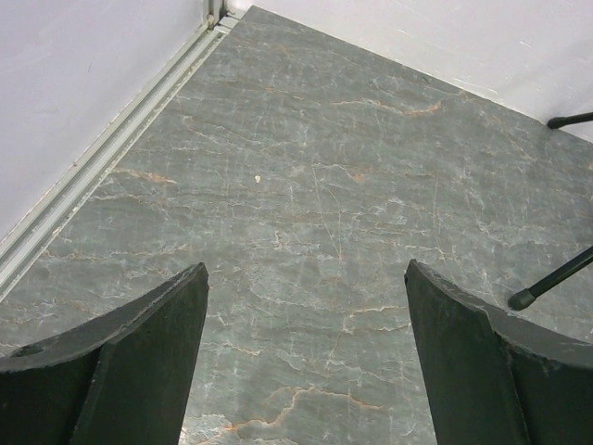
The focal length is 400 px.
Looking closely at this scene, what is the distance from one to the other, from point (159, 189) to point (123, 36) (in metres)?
0.21

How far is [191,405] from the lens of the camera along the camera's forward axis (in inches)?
13.51

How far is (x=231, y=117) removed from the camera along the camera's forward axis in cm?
52.2

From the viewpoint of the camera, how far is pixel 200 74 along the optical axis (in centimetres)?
55.4

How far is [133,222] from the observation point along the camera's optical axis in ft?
1.39

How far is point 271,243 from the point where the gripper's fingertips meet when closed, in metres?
0.29

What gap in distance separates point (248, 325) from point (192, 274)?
26.9 cm

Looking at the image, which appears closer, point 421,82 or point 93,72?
point 93,72

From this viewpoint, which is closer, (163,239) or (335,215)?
(163,239)

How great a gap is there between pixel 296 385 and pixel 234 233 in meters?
0.17

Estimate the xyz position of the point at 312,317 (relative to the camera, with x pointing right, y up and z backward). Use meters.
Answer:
(0.016, -0.095, -0.401)

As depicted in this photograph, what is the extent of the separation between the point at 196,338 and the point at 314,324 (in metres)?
0.28

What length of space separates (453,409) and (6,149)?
451mm

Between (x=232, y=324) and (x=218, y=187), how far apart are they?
160 millimetres

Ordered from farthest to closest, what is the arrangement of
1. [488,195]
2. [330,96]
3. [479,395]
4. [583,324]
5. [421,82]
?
[421,82] → [330,96] → [488,195] → [583,324] → [479,395]

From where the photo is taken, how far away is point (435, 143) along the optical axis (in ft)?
1.85

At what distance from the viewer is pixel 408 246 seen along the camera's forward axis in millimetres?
464

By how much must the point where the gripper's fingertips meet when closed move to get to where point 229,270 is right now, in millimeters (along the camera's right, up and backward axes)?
(-72, -30, -264)

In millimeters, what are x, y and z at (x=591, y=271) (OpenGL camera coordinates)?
(378, -62, -494)

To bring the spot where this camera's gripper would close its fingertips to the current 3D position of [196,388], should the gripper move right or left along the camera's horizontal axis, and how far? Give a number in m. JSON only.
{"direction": "left", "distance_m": 0.091}

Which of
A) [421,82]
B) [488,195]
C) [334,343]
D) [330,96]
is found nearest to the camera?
[334,343]

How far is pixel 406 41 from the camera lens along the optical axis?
0.62 metres

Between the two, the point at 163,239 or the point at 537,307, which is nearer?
the point at 163,239

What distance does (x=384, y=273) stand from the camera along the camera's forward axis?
44.0cm

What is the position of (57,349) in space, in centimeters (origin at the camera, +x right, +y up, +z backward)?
(-4.4, -2.3, -7.4)

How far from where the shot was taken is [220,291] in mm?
399

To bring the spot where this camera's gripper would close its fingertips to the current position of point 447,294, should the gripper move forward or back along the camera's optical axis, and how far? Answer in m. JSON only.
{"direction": "back", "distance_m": 0.043}
